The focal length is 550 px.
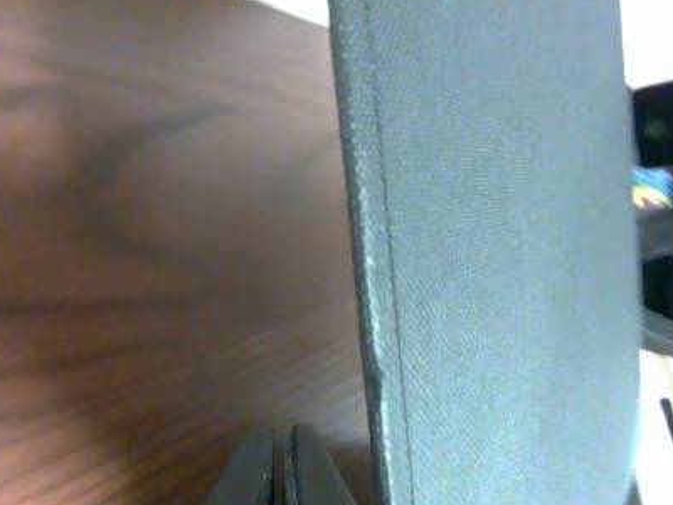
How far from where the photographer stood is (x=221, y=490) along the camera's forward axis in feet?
0.218

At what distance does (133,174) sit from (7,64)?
0.053 m

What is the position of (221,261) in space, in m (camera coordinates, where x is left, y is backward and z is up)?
(0.047, -0.218, -0.004)

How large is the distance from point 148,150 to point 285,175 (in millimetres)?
81

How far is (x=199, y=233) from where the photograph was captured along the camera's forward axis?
0.698ft

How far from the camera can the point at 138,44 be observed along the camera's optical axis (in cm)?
21.6

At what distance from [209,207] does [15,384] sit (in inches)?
4.07

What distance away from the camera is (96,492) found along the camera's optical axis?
150 mm

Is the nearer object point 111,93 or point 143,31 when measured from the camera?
point 111,93

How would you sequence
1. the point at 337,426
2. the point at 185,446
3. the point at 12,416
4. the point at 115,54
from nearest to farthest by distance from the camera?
the point at 12,416 → the point at 185,446 → the point at 115,54 → the point at 337,426

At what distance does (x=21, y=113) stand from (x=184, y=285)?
7.9 centimetres

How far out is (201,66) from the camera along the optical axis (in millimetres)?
243

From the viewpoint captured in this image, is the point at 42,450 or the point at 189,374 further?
the point at 189,374

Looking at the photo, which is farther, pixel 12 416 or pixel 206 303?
pixel 206 303

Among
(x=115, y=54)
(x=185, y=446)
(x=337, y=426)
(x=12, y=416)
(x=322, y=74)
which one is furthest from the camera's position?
(x=322, y=74)

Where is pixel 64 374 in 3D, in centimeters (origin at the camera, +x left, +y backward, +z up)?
(8.0, -15.2, -3.6)

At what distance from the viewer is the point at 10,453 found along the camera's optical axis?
0.135 metres

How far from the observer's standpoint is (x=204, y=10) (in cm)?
25.7

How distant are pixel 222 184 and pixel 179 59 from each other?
0.058m

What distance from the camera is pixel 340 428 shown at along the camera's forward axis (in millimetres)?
247

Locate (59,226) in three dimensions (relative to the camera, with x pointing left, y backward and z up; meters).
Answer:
(0.088, -0.165, 0.008)

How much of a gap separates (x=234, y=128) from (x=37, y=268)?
12.0cm

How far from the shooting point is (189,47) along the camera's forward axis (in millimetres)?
240
